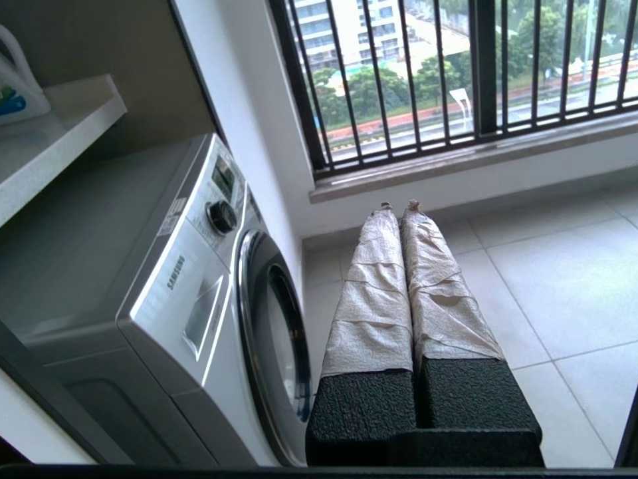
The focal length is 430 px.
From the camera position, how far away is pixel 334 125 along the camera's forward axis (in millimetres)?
1704

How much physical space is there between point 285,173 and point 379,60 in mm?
534

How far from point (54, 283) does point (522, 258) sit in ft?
4.935

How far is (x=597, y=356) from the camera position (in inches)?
48.72

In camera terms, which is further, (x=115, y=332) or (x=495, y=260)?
(x=495, y=260)

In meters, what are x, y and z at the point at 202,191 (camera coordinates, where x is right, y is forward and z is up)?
(-0.192, 0.747, 0.080)

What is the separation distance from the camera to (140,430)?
21.70 inches

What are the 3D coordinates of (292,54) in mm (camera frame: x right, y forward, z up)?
(-88, 1534, 641)

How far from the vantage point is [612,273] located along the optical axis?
1453mm

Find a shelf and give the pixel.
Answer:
[20, 146]

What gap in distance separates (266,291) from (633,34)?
5.562 ft

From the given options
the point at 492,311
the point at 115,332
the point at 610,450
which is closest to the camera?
the point at 115,332

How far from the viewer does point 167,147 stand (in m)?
0.901

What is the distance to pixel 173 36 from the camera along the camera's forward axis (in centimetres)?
81.9

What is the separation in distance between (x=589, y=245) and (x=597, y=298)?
263 millimetres

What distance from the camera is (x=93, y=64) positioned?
2.762ft

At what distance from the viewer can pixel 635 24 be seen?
1.502 meters

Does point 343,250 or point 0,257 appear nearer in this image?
point 0,257
